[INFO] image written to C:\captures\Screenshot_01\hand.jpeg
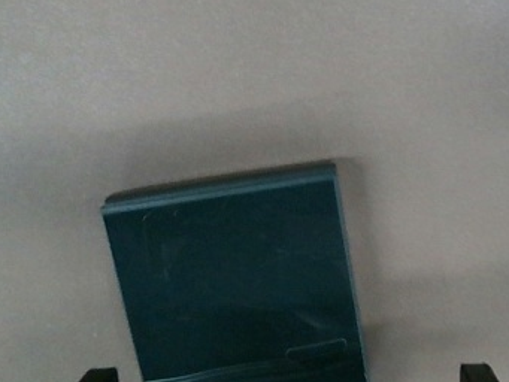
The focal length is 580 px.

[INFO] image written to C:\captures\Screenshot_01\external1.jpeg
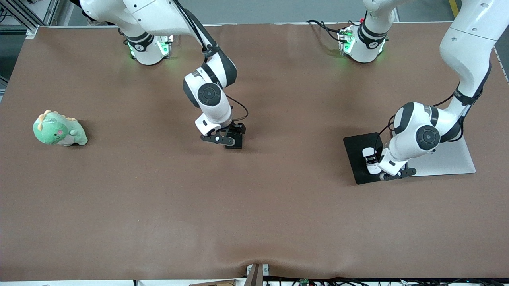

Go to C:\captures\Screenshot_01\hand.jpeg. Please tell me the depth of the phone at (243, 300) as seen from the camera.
6.8 inches
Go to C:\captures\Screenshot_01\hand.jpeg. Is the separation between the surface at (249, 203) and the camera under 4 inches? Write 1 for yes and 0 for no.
0
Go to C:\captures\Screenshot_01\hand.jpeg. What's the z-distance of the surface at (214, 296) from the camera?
6.8 inches
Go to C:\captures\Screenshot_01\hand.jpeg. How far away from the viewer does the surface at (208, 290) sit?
6.8 inches
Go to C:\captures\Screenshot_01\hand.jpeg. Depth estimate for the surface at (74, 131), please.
7.4 inches
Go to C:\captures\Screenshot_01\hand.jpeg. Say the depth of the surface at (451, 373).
7.4 inches
